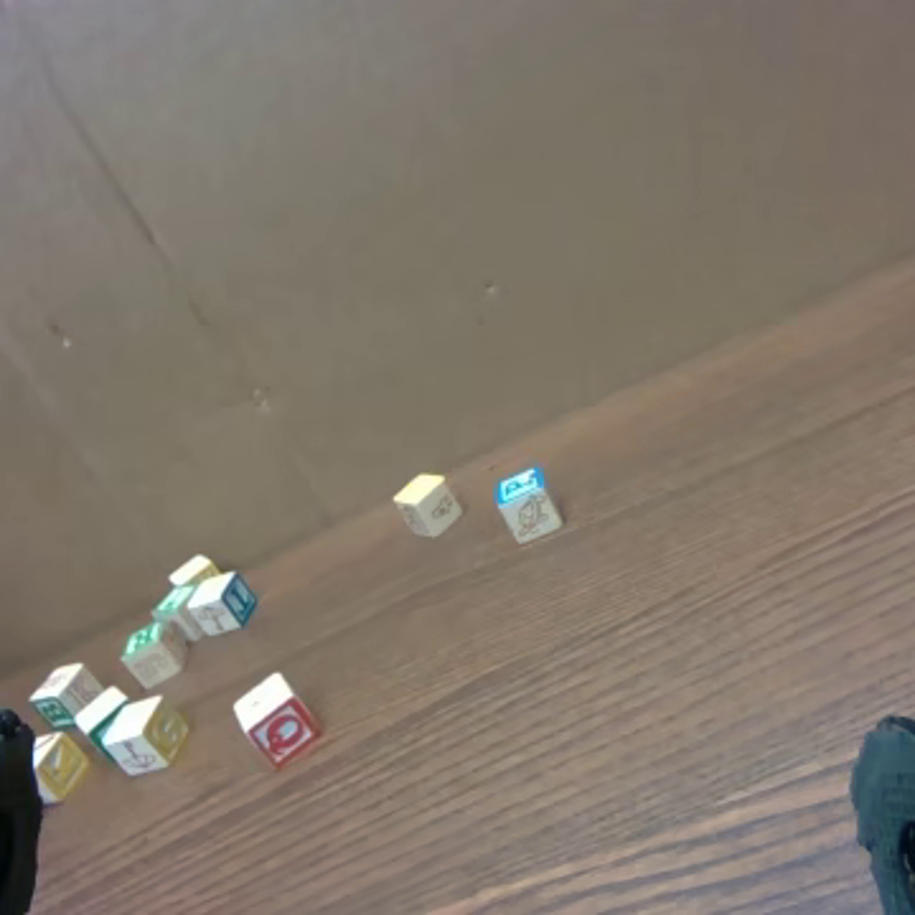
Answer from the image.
how far ahead along the gripper direction is the blue-marked cube at (527, 507)
Answer: About 365 mm along the axis.
Do I correct left or right to get aligned with the blue-marked cube at (527, 507)?
Answer: Right, as far as I can tell.
Does the end effector need a leftward or rightward shift to align with the pale wooden cube at (148, 733)?
Answer: left
Along the approach axis only, how far from the fingertips to the pale wooden cube at (148, 733)?
Answer: Close to 286 mm.
